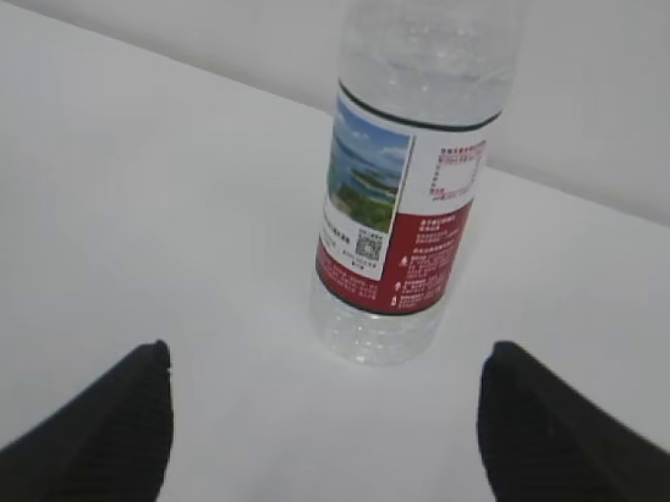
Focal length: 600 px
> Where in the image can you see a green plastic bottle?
I can't find the green plastic bottle in this picture.
> Find the depth of point (375, 158). Round it.
About 22 cm.
> At which pixel can you see the bottle, and how far away, in cm?
(406, 189), 22 cm
> does point (394, 326) sit closer to the lens than point (629, 149) does
yes
